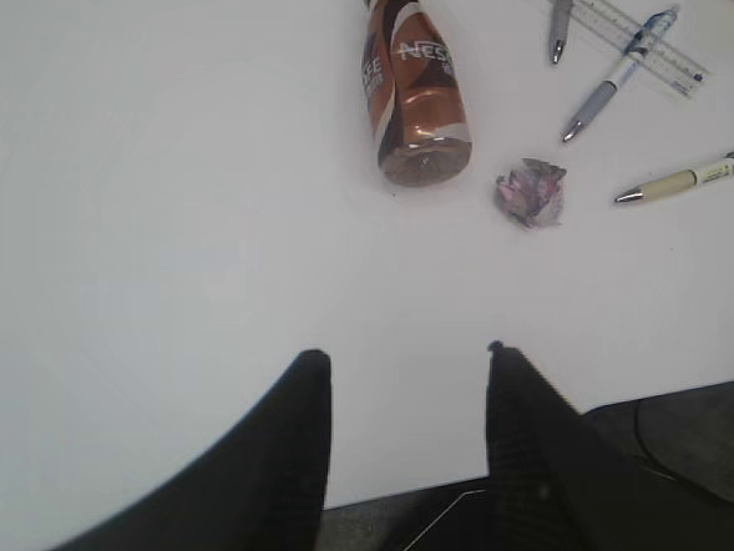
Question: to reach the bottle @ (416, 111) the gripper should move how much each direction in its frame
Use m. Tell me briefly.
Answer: Travel 0.006 m right, 0.012 m up and 0.245 m forward.

